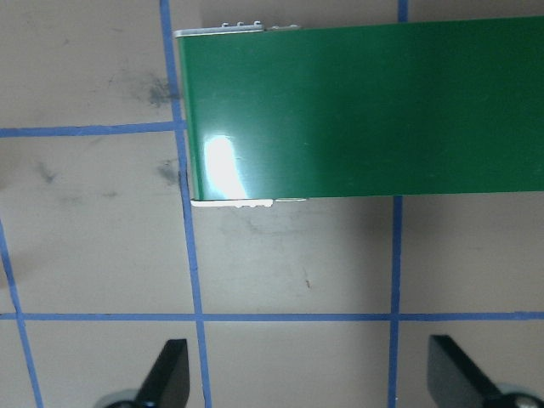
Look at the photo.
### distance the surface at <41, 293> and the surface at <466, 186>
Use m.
0.517 m.

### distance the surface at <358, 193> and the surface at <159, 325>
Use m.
0.312 m.

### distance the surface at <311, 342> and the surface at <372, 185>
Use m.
0.234 m.

